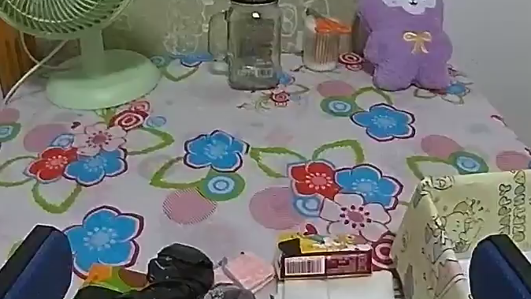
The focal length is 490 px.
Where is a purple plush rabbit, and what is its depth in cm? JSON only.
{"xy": [402, 27], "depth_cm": 68.0}
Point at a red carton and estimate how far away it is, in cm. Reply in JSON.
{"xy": [327, 261], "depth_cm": 35.3}
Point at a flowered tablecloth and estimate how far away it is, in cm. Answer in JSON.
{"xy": [185, 165], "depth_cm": 52.5}
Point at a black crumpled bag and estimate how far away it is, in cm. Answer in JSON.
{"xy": [165, 287], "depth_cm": 31.8}
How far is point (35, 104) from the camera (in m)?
0.64
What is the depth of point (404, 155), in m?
0.54
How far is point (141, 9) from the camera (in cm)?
76.8
